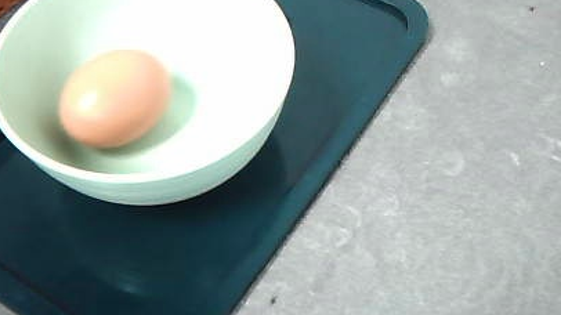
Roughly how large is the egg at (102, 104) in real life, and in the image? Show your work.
Real size ≈ 5.5 cm
Opposite edges: (62, 125), (167, 72)
Size in the image = √((167 - 62)² + (125 - 72)²) = 118 px
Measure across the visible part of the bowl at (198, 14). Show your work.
Real size ≈ 12.9 cm
Opposite edges: (3, 30), (276, 121)
Size in the image = √((276 - 3)² + (121 - 30)²) = 288 px
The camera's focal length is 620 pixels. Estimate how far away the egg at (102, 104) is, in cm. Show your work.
Depth = focal length × real size / size in the image = 620 × 5.5 / 118 = 28.9 cm
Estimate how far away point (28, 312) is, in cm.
27.4
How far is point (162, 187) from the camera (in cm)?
25.2
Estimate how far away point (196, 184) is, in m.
0.260
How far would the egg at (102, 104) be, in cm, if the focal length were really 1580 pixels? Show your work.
Depth = focal length × real size / size in the image = 1580 × 5.5 / 118 = 73.6 cm
